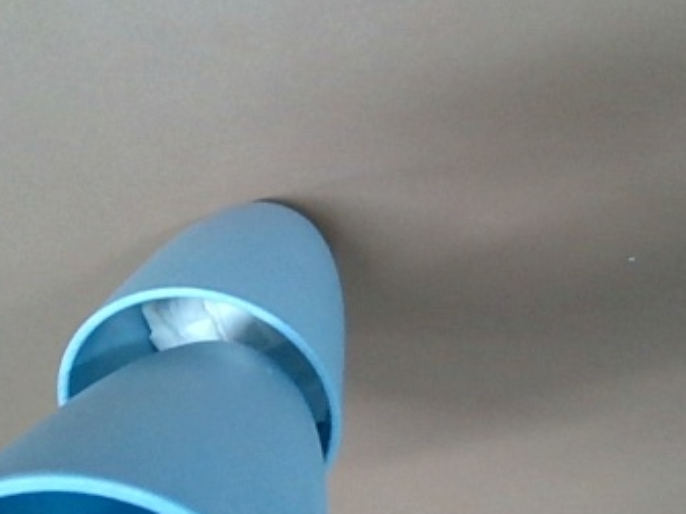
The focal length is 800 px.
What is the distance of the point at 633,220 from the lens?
29.5cm

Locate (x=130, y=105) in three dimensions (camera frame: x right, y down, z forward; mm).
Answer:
(-79, -56, 302)

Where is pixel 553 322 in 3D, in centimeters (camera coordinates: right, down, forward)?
(8.4, 2.6, 31.3)

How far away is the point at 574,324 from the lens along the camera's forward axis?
1.023 feet

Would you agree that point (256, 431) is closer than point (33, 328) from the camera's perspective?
Yes

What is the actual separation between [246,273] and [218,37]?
4.58 inches

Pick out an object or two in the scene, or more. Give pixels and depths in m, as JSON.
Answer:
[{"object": "paler blue cup", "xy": [273, 285], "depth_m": 0.209}]

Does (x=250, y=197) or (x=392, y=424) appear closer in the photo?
(x=250, y=197)

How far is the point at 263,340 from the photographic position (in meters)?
0.222

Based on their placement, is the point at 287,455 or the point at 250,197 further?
the point at 250,197

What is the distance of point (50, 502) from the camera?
7.20 inches

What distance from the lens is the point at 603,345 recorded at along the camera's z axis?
31.4 cm

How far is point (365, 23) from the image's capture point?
0.283 meters

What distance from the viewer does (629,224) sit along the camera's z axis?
296 millimetres

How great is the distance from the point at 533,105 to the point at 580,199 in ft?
0.130

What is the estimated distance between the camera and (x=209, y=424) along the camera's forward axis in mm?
151

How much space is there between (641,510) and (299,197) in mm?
203

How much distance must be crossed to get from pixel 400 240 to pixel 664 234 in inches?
3.93
